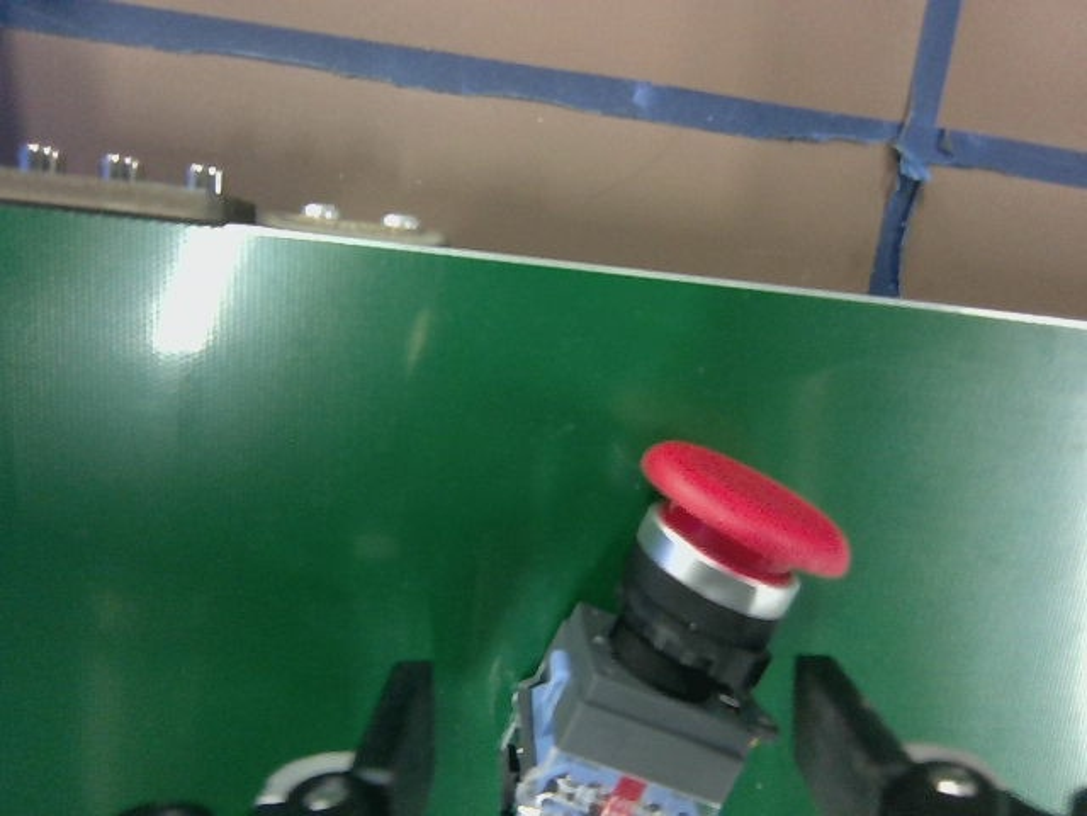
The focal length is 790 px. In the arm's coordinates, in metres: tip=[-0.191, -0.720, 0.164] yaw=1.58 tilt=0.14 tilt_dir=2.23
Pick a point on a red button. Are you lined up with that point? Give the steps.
Red button: at (737, 517)
Spot straight below the gripper: (608, 692)
Gap right in the image ≈ 0.024 m
Gap up in the image ≈ 0.037 m
Image right, in the arm's axes = (cos(yaw), sin(yaw)) = (cos(1.58), sin(1.58)) = (-0.009, 1.000)
Image up, in the arm's axes = (-sin(yaw), cos(yaw)) = (-1.000, -0.009)
Move = gap right · image right + gap up · image up = 0.024 · (-0.009, 1.000) + 0.037 · (-1.000, -0.009) = (-0.037, 0.024) m
Target = tip + move = (-0.191, -0.720) + (-0.037, 0.024) = (-0.228, -0.696) m
Length of the move = √((-0.037)² + 0.024²) = 0.044 m
Lined up (within 0.02 m)? 0.044 ≥ 0.02, so no
